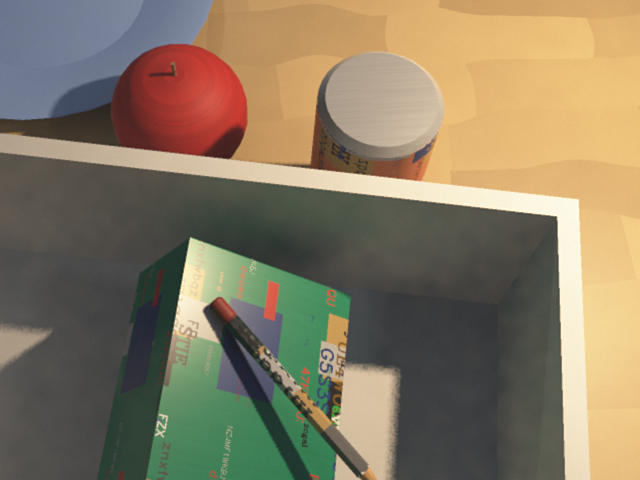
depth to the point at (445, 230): 43.8 centimetres
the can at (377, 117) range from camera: 42.9 centimetres
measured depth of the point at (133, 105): 48.8 centimetres
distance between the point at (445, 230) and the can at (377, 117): 6.8 centimetres
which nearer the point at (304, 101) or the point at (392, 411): the point at (392, 411)
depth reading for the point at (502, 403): 47.9 centimetres
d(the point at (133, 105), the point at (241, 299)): 14.5 centimetres
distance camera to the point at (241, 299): 41.8 centimetres
